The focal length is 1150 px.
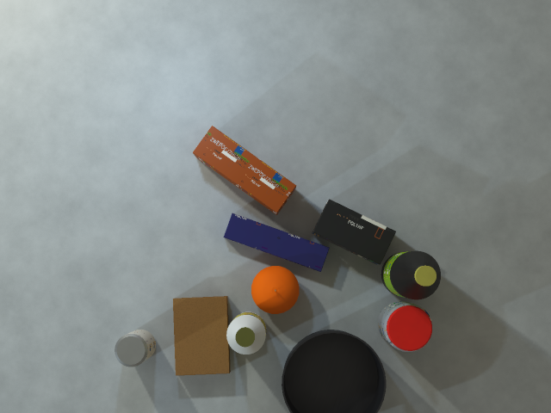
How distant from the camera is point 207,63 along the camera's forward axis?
6.534 ft

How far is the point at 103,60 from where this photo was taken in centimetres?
199.2

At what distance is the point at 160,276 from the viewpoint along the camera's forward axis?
1.973 meters

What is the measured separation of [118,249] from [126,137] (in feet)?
0.640

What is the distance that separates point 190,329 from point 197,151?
11.83 inches

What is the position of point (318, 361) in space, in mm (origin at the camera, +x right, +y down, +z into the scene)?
(74, 265, 1961)

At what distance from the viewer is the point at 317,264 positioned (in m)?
1.937

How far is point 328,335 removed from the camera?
6.441 feet

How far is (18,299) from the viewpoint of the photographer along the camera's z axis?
1.971 metres

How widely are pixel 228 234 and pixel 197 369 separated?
232 millimetres

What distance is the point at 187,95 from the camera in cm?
198.9

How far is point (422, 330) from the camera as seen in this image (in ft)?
5.987

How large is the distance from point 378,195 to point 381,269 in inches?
5.01

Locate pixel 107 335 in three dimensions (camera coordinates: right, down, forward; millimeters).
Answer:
(-288, 222, 1967)

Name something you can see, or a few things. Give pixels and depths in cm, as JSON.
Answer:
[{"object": "box", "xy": [201, 335], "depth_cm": 193.1}]
